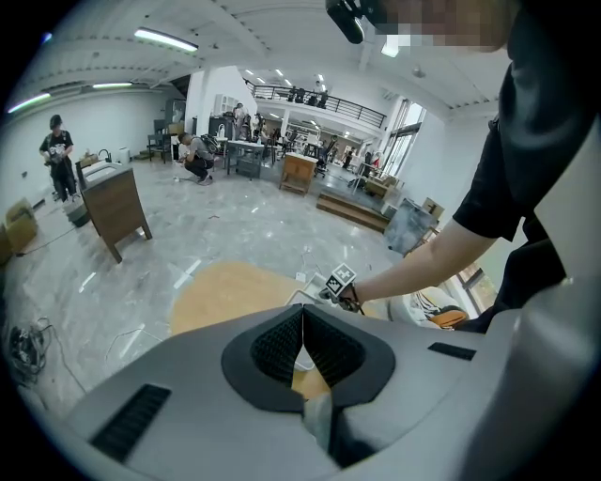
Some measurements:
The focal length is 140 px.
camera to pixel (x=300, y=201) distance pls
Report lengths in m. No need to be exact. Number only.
2.7
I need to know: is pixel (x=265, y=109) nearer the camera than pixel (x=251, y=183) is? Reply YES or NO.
NO.
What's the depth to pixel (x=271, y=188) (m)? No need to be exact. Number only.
2.9
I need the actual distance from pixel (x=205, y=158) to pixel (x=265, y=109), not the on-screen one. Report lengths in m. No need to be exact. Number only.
3.8
